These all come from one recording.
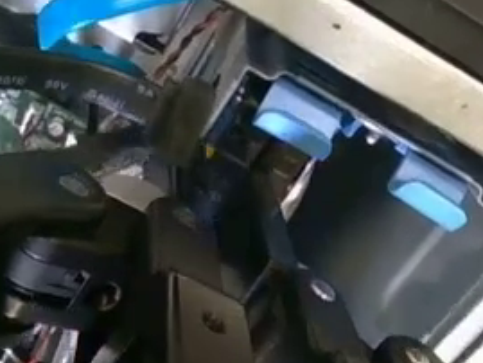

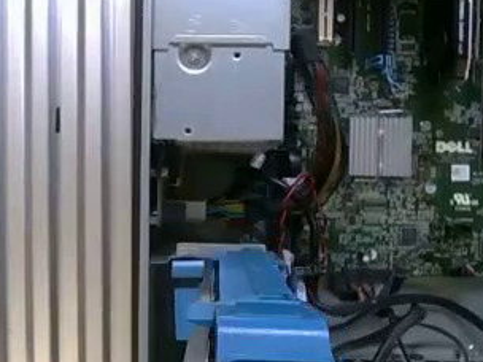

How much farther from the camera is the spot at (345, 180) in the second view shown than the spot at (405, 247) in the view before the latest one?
9.8 in.
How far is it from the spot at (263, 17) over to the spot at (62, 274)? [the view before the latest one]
2.3 in.
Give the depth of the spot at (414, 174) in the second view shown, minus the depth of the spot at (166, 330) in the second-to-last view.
14.5 in.
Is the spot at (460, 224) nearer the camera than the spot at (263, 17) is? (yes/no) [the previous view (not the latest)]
No.
